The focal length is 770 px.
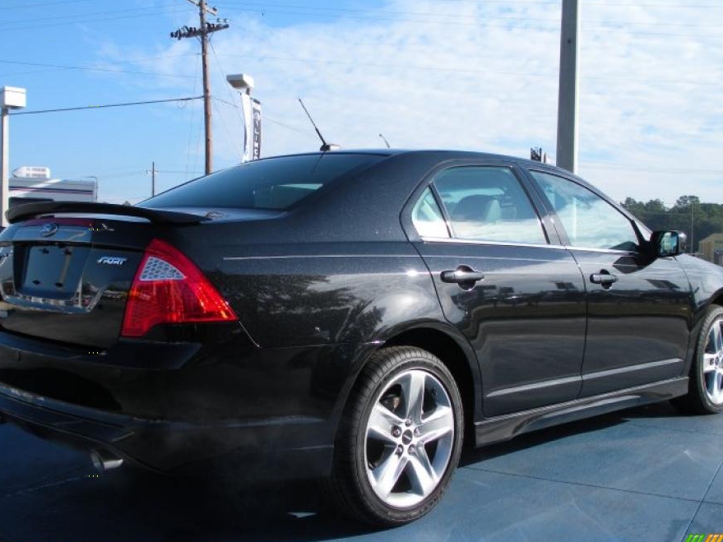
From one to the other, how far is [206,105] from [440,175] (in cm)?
2810

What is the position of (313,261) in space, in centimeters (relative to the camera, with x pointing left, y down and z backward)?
(18, -4, -285)

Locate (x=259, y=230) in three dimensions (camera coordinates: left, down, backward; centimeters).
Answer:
(37, -15, -280)

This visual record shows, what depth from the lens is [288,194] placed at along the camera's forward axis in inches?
129

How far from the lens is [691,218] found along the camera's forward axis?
51.6 meters

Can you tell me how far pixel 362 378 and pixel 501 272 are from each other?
95cm

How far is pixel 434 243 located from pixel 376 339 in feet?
2.06

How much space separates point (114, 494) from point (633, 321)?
2.83m

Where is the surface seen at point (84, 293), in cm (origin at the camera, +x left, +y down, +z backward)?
(99, 8, -273)

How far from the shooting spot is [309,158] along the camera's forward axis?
3.83 m

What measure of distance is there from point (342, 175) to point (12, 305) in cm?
146

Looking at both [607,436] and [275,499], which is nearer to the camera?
[275,499]

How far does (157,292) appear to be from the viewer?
2.57 metres

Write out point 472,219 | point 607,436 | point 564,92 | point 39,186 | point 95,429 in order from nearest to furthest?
point 95,429, point 472,219, point 607,436, point 564,92, point 39,186

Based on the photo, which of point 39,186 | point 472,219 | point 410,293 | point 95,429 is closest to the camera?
point 95,429

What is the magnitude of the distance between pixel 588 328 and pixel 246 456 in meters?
2.05

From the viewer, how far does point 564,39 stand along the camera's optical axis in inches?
359

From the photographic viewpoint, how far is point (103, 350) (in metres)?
2.63

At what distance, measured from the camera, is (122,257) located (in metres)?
2.66

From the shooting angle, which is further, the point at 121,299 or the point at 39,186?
the point at 39,186

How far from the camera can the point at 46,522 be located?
310cm

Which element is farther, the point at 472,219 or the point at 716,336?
the point at 716,336

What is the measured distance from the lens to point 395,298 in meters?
3.02
